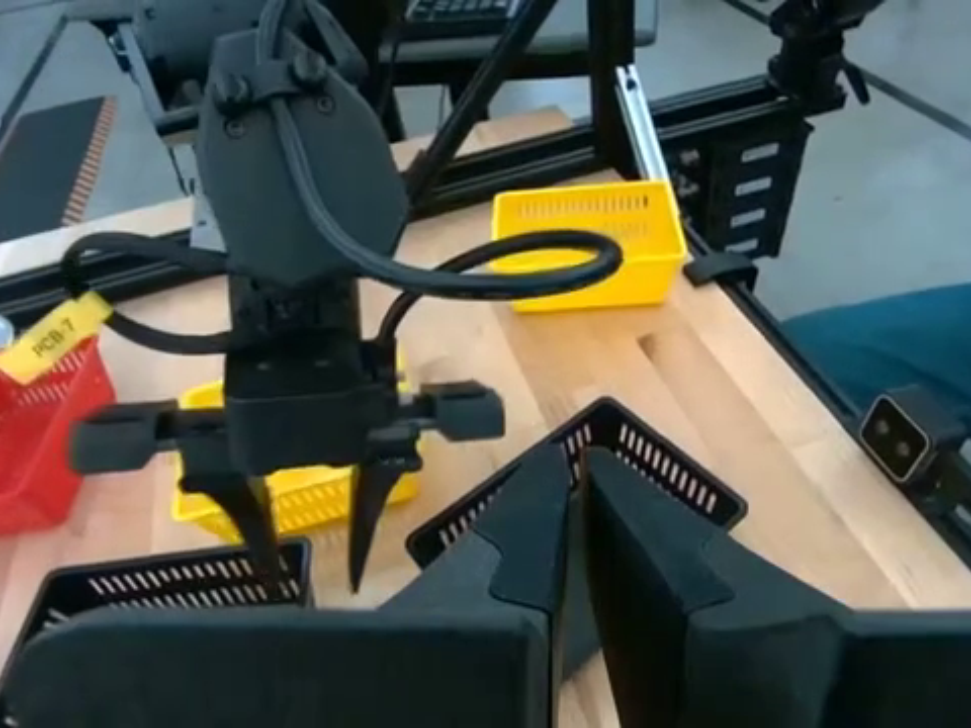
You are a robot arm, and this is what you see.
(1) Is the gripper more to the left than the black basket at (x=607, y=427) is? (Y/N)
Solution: Y
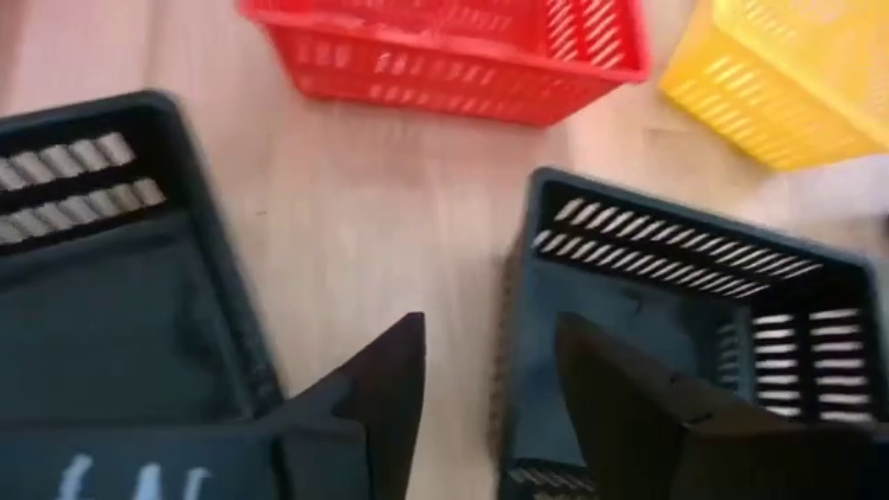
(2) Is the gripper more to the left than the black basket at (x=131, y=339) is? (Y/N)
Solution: N
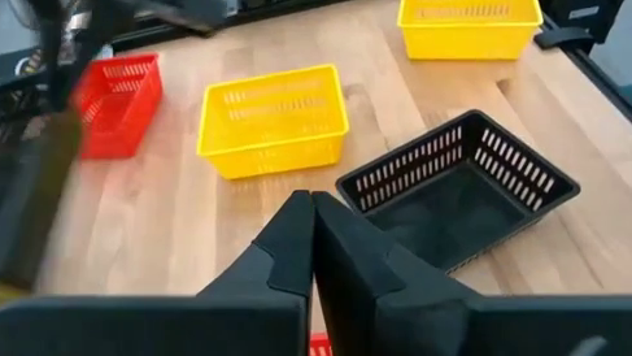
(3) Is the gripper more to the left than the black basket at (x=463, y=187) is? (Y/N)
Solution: Y
